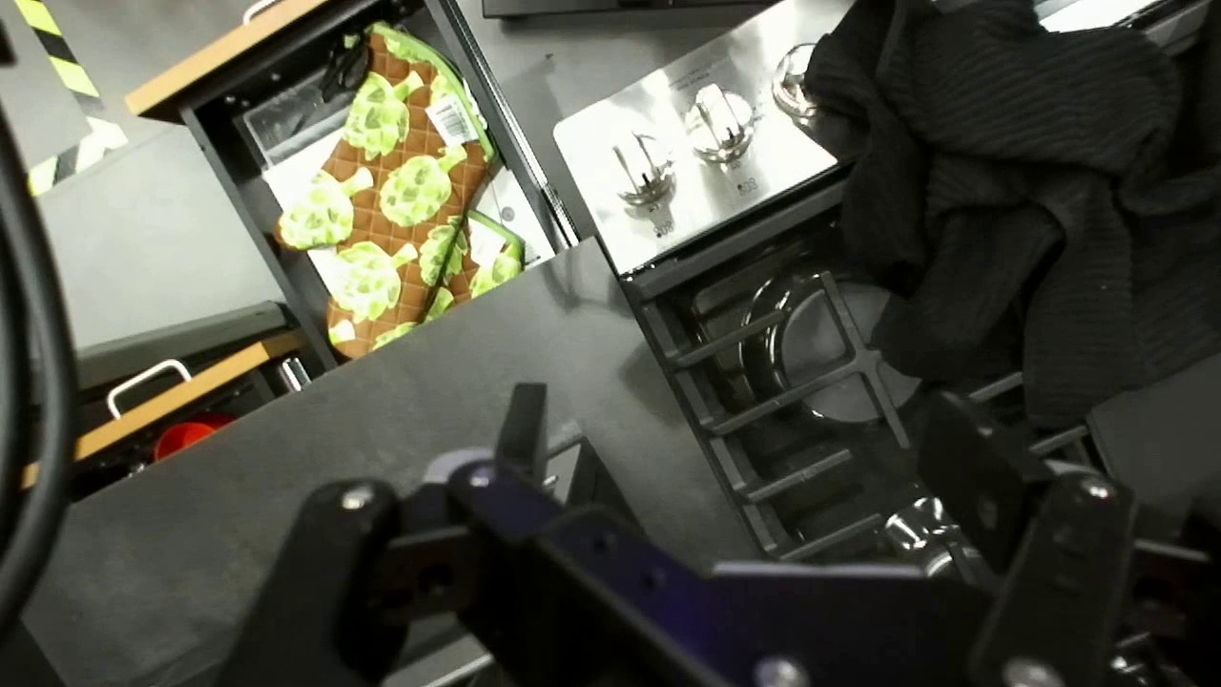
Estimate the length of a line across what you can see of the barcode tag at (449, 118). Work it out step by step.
Real size: about 4.6 cm
Edge pixels: (438, 100), (464, 142)
Size in the image = sqrt((464 - 438)^2 + (142 - 100)^2) = 49 px
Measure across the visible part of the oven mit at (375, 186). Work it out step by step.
Real size: about 24.5 cm
Edge pixels: (276, 238), (483, 130)
Size in the image = sqrt((483 - 276)^2 + (238 - 130)^2) = 233 px
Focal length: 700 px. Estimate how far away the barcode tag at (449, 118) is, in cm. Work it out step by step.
Distance from the camera = focal length * real size / size in the image = 700 * 4.6 / 49 = 65.7 cm
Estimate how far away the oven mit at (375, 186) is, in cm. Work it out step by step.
Distance from the camera = focal length * real size / size in the image = 700 * 24.5 / 233 = 73.6 cm
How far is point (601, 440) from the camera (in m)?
0.621
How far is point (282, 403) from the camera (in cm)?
63.7
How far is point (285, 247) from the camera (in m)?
0.730
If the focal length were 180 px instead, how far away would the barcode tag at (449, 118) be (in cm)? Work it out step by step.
Distance from the camera = focal length * real size / size in the image = 180 * 4.6 / 49 = 16.9 cm
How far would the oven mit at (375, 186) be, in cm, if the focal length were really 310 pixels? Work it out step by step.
Distance from the camera = focal length * real size / size in the image = 310 * 24.5 / 233 = 32.6 cm
